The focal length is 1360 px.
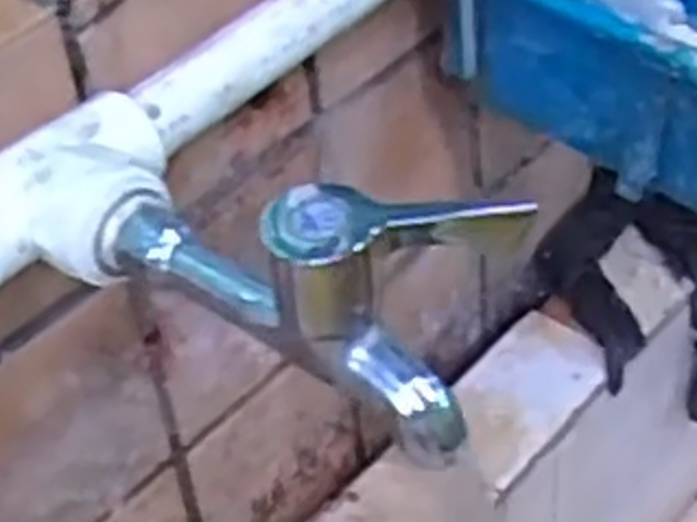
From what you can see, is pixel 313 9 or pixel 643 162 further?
pixel 643 162

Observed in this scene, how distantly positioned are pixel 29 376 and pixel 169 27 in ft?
0.434

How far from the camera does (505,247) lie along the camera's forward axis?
0.733m

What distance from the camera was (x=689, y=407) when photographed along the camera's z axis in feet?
2.494

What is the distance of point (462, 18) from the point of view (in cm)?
56.3

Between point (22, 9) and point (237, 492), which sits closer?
point (22, 9)

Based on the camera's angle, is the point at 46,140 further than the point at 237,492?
No

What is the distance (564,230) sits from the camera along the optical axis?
0.744m

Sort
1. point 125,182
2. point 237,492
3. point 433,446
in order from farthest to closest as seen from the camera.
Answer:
point 237,492, point 125,182, point 433,446

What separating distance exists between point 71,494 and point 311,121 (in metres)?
0.175

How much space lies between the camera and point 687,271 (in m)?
0.719

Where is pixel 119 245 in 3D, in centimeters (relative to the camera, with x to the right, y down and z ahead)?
(-6.8, -0.5, 40.4)

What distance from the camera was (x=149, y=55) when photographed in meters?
0.472

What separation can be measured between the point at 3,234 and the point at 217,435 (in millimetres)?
199

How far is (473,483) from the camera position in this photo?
0.617m

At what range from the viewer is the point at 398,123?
1.959 ft

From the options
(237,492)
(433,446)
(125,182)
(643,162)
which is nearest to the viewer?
(433,446)

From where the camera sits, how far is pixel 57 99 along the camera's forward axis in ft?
1.456

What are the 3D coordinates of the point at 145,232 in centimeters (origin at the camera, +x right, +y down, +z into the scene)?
(-6.0, -0.8, 40.4)

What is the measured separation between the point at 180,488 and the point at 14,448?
0.339ft

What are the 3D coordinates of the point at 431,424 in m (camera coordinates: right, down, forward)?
(0.022, 0.044, 0.363)

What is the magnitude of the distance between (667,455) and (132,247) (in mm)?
456

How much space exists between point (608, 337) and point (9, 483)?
1.056ft
